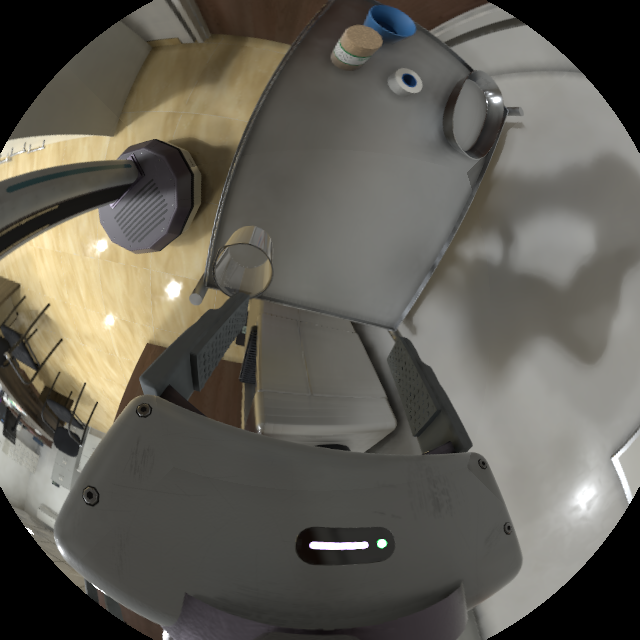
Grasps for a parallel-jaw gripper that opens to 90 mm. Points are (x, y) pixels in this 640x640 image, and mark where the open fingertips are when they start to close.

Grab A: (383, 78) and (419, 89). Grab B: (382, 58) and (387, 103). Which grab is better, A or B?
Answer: A

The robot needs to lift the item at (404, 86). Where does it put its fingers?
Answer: [[387, 67], [415, 99]]

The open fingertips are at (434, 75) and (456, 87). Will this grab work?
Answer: No

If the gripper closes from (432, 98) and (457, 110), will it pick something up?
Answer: Yes

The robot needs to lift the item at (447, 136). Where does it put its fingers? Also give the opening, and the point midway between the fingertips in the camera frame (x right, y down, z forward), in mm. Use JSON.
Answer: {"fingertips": [[433, 99], [456, 110]], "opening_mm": 51, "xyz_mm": [203, -348, 182]}

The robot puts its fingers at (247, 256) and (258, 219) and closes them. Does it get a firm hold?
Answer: Yes

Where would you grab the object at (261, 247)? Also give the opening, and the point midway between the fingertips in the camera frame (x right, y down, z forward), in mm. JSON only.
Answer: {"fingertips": [[249, 256], [258, 220]], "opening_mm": 46, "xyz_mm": [-78, -95, 236]}

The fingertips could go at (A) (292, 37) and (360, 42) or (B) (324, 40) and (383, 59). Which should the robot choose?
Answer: B

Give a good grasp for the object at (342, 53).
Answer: [[332, 36], [378, 59]]

